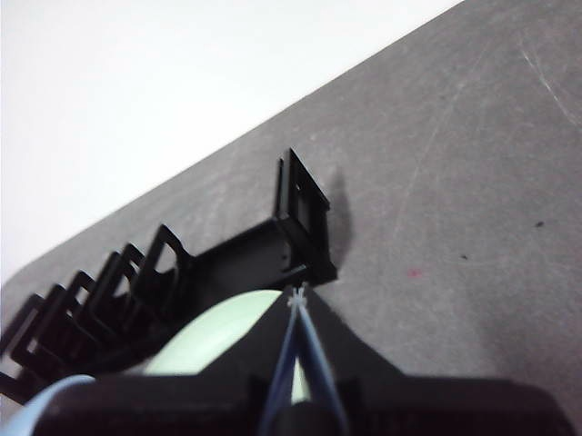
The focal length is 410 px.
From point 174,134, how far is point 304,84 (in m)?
0.28

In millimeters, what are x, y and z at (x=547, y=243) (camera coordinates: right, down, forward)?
(162, 18, 267)

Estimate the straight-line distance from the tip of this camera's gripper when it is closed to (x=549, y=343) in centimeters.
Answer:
16.9

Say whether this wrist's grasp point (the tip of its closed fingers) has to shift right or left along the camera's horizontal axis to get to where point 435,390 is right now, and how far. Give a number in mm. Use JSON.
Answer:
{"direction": "right", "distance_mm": 19}

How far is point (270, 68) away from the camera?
75.6 centimetres

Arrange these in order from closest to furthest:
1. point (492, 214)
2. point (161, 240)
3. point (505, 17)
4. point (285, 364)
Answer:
point (285, 364) → point (492, 214) → point (161, 240) → point (505, 17)

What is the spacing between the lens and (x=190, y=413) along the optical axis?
0.05 metres

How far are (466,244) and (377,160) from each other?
181 mm

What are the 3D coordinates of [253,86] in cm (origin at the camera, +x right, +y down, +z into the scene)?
(-8.5, -24.6, 77.3)

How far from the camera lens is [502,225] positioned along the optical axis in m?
0.30

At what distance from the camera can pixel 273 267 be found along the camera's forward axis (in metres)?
0.41

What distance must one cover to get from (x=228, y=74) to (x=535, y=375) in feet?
2.28

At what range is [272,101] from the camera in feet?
2.58

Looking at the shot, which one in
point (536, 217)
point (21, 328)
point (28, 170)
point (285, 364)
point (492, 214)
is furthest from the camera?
point (28, 170)

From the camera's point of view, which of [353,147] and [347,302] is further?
[353,147]

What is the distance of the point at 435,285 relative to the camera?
29.3 centimetres

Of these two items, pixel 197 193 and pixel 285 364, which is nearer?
pixel 285 364

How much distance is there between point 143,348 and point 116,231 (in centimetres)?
44.4

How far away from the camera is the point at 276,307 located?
0.11m

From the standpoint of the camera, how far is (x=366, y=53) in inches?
29.13

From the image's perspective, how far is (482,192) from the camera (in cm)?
33.4

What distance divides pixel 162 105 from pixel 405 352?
692 mm

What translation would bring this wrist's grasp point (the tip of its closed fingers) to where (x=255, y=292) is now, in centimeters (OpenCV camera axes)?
(-3.6, 3.9, 21.7)

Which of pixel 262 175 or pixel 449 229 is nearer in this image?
pixel 449 229

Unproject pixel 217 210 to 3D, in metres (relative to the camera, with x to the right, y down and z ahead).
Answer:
(-0.120, -0.010, 0.611)

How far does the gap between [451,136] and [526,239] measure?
166 millimetres

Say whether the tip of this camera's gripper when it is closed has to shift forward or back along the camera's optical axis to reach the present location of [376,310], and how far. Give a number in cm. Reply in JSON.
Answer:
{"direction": "forward", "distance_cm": 17.1}
